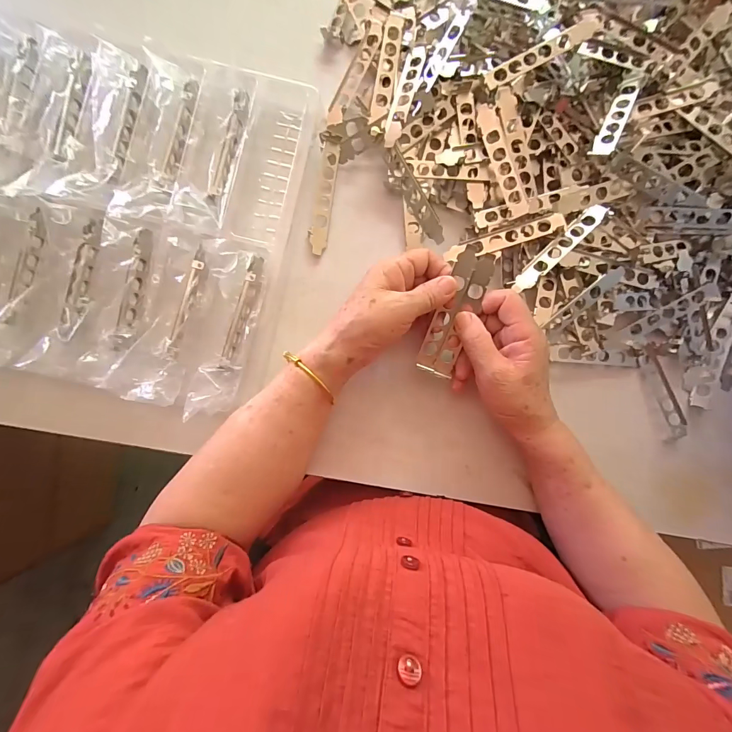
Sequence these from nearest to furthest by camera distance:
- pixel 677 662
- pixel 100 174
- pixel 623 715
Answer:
pixel 623 715, pixel 677 662, pixel 100 174

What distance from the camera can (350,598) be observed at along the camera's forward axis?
0.204 metres

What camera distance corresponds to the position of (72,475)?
897mm

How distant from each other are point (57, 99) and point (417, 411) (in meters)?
0.465

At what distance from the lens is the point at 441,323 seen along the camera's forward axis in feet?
1.133

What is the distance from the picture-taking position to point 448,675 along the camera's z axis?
0.186 meters

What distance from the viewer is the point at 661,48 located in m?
0.365

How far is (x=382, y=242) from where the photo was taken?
386 millimetres

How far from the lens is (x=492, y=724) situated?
169 mm

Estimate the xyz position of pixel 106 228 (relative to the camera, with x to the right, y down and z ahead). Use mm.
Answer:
(-240, -127, 331)

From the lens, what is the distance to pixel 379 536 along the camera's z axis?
0.304 meters

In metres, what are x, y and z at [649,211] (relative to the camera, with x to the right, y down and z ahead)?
(0.294, -0.159, 0.371)

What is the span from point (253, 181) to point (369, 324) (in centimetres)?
21.7

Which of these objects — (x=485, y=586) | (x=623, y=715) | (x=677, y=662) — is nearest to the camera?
(x=623, y=715)

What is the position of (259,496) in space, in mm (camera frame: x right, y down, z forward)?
(-96, 118, 324)

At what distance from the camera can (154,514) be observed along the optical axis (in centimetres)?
31.1

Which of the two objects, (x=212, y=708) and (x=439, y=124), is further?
(x=439, y=124)

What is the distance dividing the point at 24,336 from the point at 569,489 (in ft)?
1.736

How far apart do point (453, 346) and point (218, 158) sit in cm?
30.0

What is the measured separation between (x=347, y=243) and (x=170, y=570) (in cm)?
33.0

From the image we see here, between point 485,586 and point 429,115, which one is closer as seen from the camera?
point 485,586

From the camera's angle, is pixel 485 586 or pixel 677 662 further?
pixel 677 662

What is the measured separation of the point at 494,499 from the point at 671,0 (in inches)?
21.80
